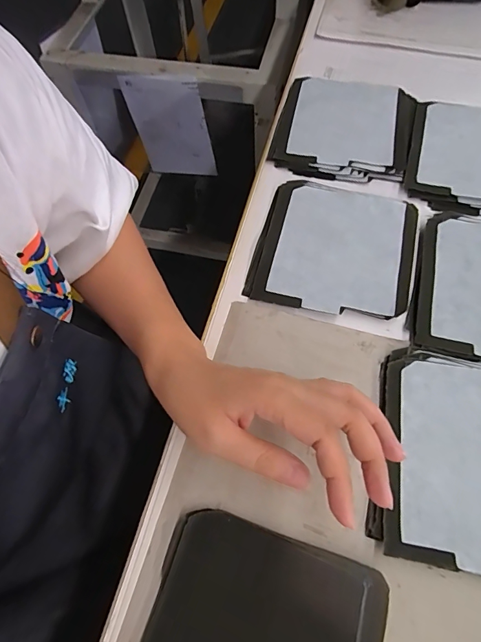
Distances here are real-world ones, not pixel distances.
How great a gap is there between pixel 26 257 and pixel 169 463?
0.561 ft

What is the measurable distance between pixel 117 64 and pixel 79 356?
1.975ft

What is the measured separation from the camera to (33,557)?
0.354m

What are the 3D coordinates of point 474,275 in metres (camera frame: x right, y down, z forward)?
(0.201, -0.039, 0.352)

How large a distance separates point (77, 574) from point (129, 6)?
108.5 centimetres

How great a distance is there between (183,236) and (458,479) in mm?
951

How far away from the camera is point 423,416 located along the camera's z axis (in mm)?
296

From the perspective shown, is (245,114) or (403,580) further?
(245,114)

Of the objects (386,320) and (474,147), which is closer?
(386,320)

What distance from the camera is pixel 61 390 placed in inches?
11.69

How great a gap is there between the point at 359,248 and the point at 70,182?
23.9 centimetres

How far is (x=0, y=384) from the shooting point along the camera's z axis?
0.240 metres

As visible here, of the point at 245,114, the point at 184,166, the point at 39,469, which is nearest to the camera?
the point at 39,469

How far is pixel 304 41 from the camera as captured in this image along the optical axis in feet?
1.649

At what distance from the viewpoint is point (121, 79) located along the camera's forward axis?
70.1 cm

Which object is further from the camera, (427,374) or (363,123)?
(363,123)

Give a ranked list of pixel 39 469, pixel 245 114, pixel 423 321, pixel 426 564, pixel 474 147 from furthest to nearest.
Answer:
pixel 245 114 → pixel 474 147 → pixel 423 321 → pixel 39 469 → pixel 426 564

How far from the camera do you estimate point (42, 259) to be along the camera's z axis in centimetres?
27.3

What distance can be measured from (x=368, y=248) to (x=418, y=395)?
13.5 centimetres

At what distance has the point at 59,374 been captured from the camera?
295 mm

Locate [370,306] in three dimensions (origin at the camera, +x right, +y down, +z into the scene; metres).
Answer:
(0.107, -0.012, 0.338)

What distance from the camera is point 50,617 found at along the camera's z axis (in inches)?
14.76

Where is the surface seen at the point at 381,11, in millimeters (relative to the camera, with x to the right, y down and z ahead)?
(179, -394, 523)
